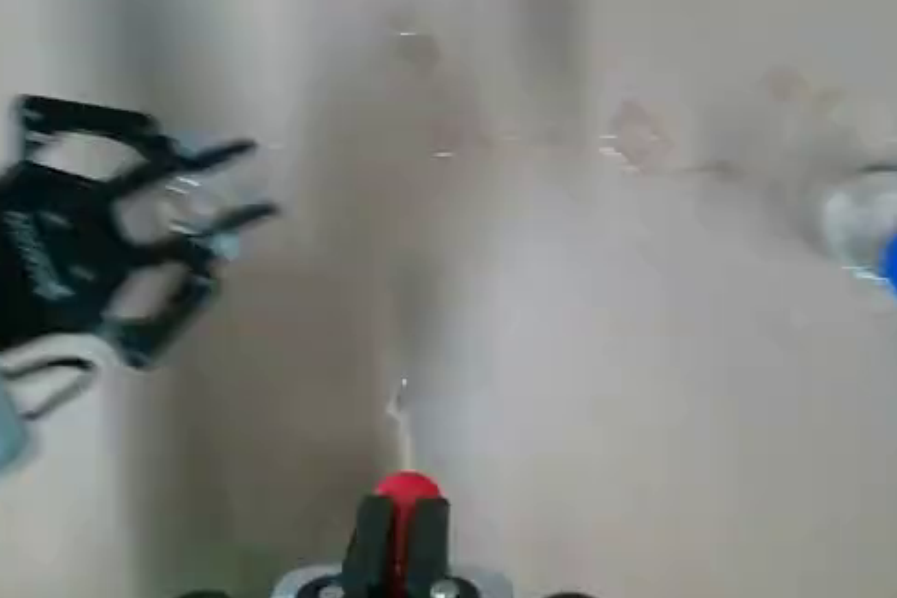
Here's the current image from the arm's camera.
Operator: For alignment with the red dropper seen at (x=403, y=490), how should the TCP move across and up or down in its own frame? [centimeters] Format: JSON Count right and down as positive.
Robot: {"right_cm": -0.1, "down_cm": -0.9}
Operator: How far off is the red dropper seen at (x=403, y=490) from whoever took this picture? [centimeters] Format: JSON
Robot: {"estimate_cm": 15.4}
